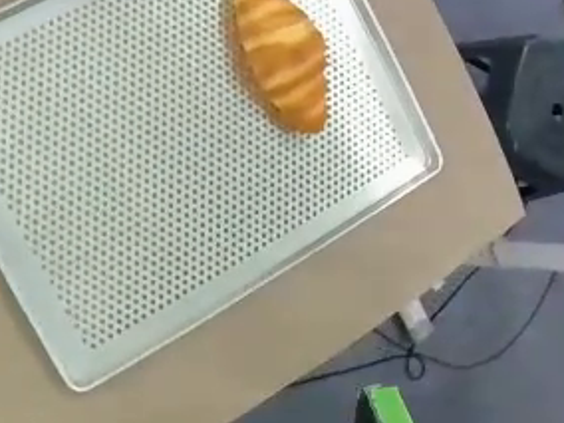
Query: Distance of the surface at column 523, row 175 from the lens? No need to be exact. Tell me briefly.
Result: Approximately 140 cm.
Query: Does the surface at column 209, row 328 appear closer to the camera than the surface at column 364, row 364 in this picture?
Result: yes
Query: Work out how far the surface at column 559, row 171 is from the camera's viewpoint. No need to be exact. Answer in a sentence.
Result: I'd say 138 cm.
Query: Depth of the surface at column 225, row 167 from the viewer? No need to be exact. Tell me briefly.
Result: 62 cm from the camera.
